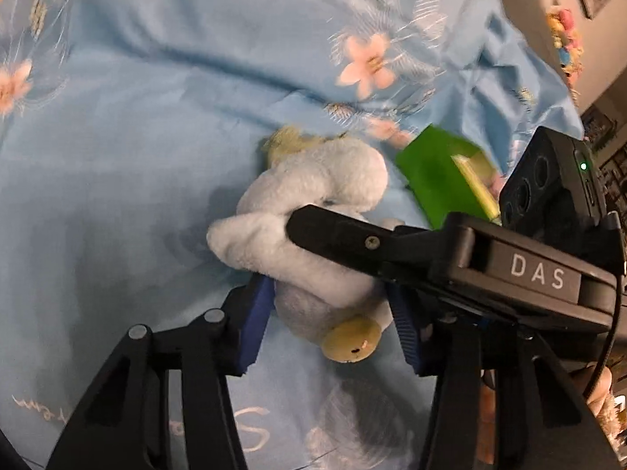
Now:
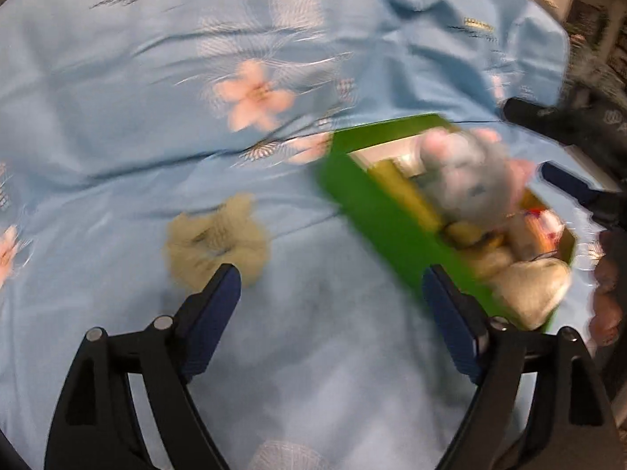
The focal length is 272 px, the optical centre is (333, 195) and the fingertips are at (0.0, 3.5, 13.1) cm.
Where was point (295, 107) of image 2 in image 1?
[388, 90]
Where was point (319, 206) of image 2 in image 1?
[397, 176]
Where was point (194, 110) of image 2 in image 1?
[316, 46]
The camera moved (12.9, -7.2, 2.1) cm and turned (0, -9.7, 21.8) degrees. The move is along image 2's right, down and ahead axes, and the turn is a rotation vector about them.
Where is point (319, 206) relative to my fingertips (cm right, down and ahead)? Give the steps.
In image 1: (397, 176)
Lens distortion: small
Without the rotation = (397, 176) rotated by (0, 9.7, -21.8) degrees = (434, 142)
Shift in x = 434 - 319 = 115 px
Pixels from centre = 434 - 333 = 101 px
Depth = (focal length · move right - pixels from centre · move ahead) / shift = (272 · 12.9 - 101 · 2.1) / 115 = (3508.8 - 212.1) / 115 = 3296.7 / 115 = 28.7 cm
Right of the camera = (x - centre x) · depth / focal length = (319 - 333) · 28.7 / 272 = -1.5 cm
Down from the camera = (y - centre y) · depth / focal length = (206 - 195) · 28.7 / 272 = 1.2 cm
Offset = (right, down, depth) - fingertips = (-1.5, 1.2, 28.7) - (0.0, 3.5, 13.1) = (-1.5, -2.3, 15.6) cm
Between the fingers? no
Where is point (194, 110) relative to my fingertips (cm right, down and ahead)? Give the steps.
In image 1: (316, 46)
Lens distortion: too large to triangulate
Depth by eye ≈ 28.4 cm
Right of the camera ≈ -16.8 cm
Down from the camera ≈ -10.3 cm
Offset = (right, down, depth) - fingertips = (-16.8, -10.3, 28.4) - (0.0, 3.5, 13.1) = (-16.8, -13.8, 15.3) cm
Between the fingers? no
